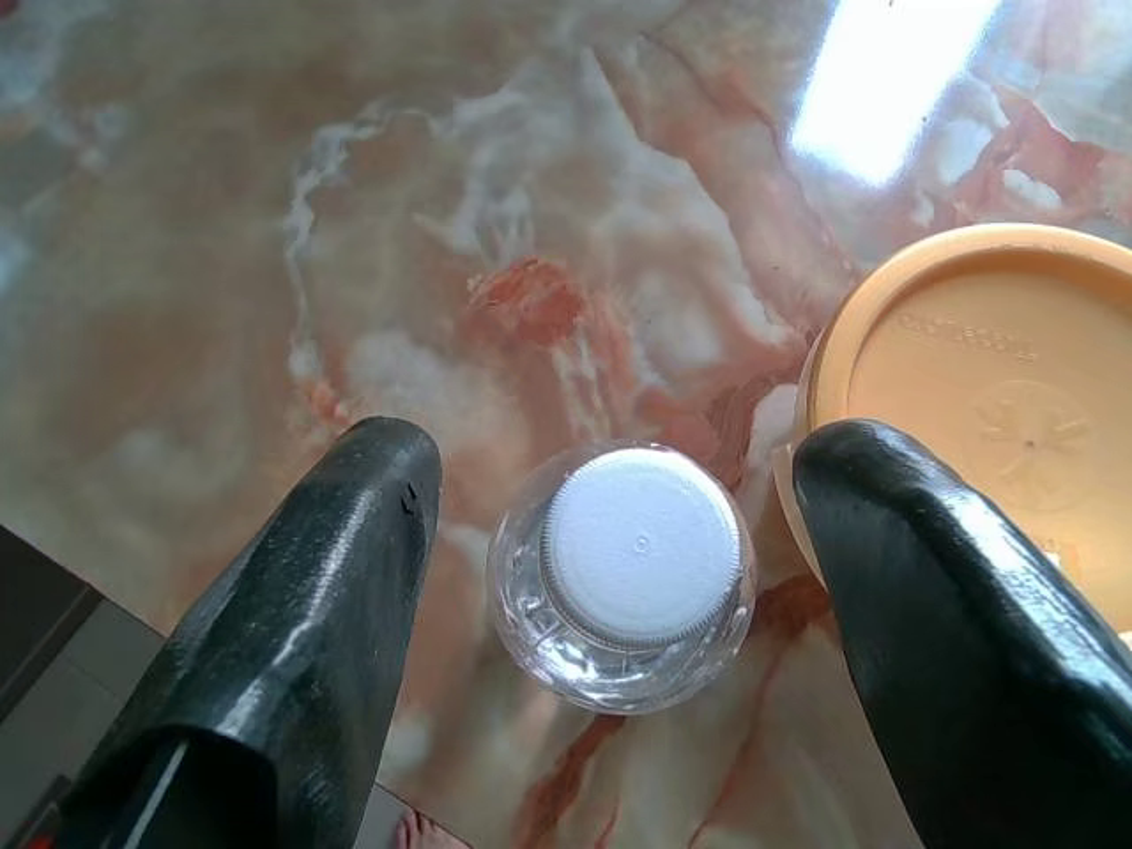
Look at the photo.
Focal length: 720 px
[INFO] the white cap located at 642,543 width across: 2.6cm
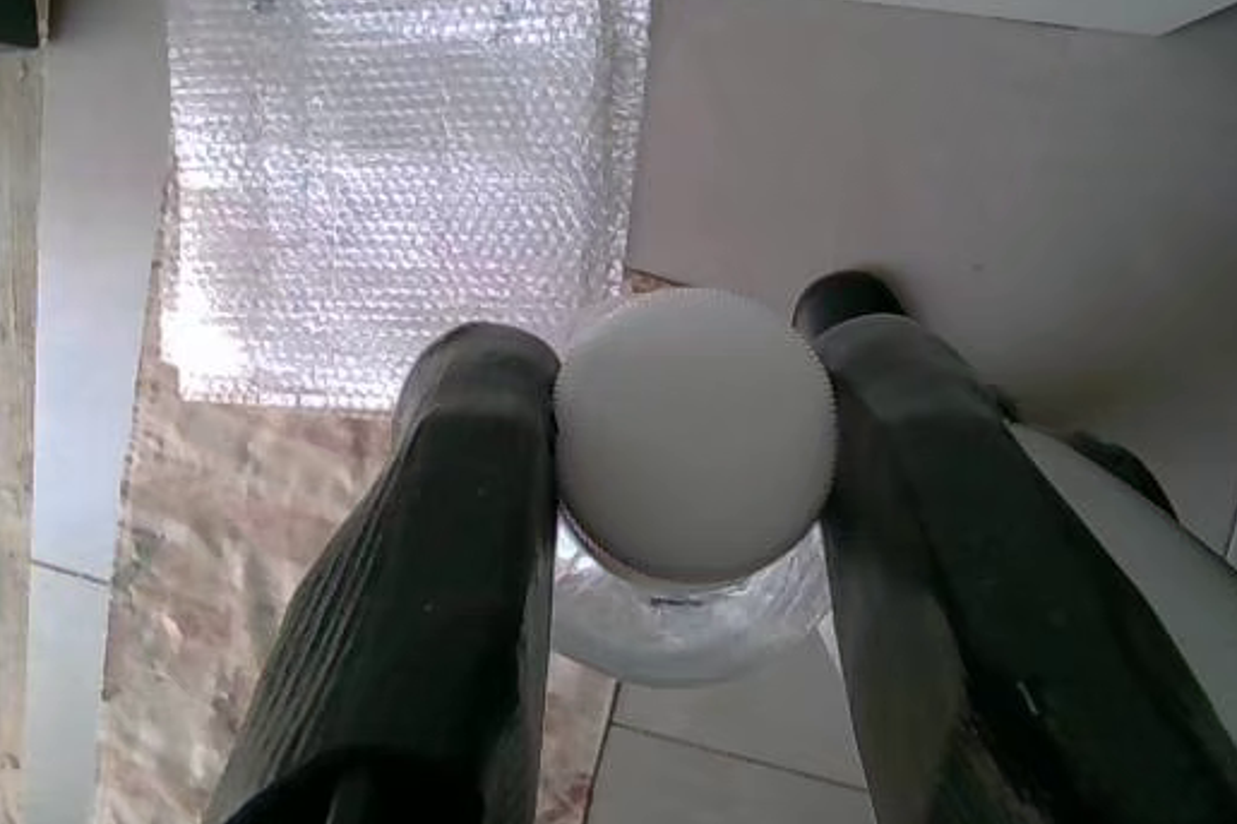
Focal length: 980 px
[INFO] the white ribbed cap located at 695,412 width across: 2.5cm
